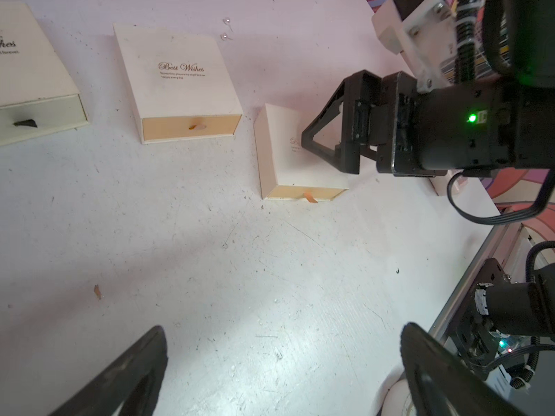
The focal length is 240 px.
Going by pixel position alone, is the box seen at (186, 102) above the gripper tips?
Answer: yes
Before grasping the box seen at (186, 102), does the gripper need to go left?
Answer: yes
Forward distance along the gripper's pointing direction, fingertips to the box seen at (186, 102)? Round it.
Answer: approximately 16 cm
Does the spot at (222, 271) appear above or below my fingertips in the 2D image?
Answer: above
